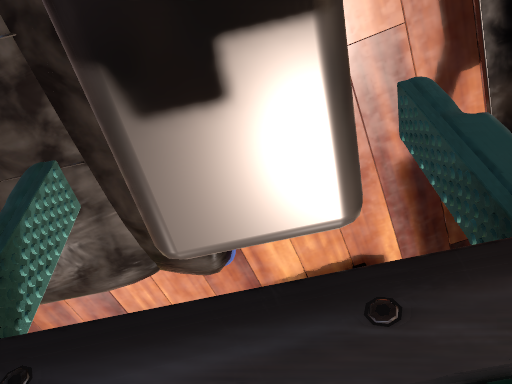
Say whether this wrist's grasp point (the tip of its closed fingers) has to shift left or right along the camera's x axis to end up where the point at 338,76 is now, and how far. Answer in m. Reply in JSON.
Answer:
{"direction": "right", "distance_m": 0.036}

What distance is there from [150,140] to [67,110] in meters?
0.27

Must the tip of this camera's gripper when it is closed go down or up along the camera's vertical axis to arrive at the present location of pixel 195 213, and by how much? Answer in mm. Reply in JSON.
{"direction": "down", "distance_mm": 23}

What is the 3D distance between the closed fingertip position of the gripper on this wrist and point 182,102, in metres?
0.02

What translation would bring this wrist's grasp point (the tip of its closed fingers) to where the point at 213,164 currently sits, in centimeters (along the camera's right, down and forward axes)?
(-0.6, 0.5, 1.2)

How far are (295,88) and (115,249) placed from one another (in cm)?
39.0

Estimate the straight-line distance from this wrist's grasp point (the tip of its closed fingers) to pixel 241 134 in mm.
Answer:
9

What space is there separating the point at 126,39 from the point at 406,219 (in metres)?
1.07

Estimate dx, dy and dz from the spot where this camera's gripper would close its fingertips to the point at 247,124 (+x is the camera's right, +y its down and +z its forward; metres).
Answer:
(0.006, -0.008, 0.004)

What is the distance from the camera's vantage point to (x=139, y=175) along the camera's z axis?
0.17 meters

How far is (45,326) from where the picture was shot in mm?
1266

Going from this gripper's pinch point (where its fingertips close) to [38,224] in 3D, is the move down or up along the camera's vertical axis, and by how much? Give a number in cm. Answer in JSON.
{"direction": "down", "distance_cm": 2.4}

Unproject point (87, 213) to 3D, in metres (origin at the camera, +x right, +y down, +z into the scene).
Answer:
(-0.168, 0.021, 0.459)

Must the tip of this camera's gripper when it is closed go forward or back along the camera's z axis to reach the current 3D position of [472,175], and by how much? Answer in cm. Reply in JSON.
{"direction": "back", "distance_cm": 5.3}

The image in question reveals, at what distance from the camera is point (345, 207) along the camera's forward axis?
179mm

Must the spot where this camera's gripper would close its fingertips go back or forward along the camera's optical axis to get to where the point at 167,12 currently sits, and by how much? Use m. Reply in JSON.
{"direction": "back", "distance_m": 0.018}

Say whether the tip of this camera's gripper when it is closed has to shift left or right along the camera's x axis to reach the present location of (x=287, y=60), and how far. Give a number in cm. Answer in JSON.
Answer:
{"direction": "right", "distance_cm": 1.9}

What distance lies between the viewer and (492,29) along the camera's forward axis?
63.1cm

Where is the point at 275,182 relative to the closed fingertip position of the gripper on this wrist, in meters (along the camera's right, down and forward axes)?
(0.016, 0.011, 0.018)

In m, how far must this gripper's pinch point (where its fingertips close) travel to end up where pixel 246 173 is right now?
0.02
